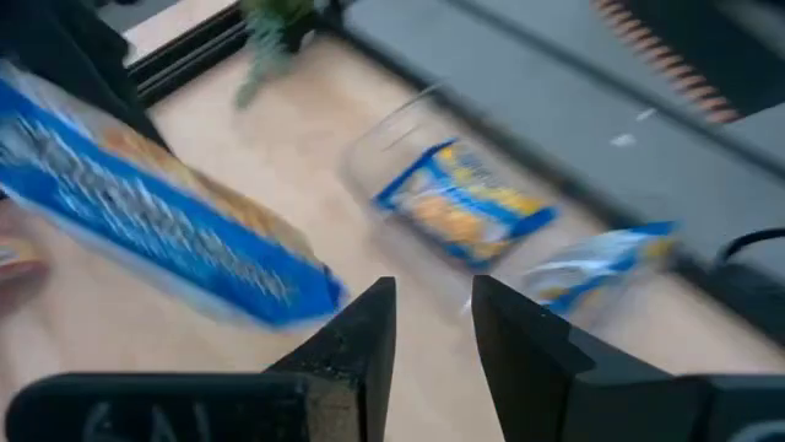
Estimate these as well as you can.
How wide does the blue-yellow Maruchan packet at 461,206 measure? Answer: Close to 13.3 cm.
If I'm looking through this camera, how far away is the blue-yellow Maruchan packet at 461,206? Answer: 39.2 cm from the camera.
